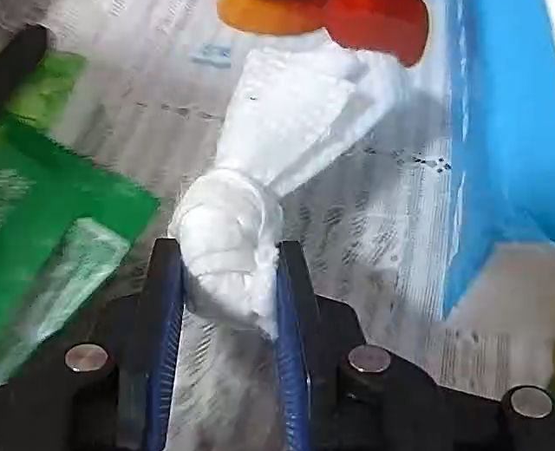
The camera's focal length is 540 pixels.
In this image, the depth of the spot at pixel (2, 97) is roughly fifteen centimetres.
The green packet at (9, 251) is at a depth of thirteen centimetres.
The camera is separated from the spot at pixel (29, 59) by fifteen centimetres.
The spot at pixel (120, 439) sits seven centimetres from the camera.
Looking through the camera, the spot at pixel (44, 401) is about seven centimetres away.
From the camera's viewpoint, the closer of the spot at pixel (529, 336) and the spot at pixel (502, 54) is the spot at pixel (502, 54).
